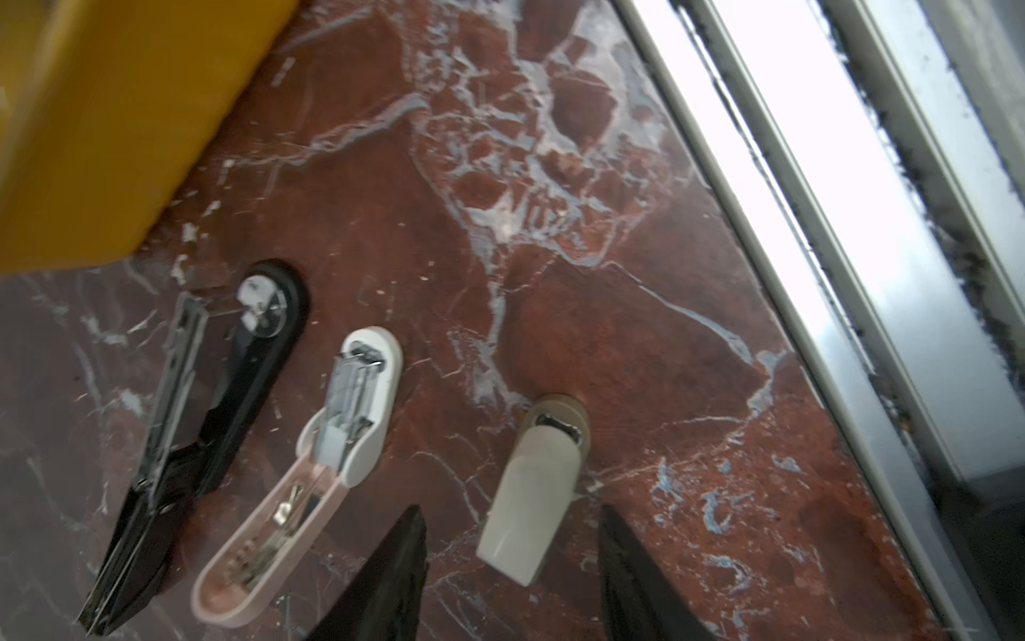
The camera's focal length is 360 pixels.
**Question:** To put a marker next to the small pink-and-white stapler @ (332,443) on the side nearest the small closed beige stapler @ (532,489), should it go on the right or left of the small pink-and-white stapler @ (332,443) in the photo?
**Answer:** right

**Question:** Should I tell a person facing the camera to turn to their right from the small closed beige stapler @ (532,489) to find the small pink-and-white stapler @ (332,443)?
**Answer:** yes

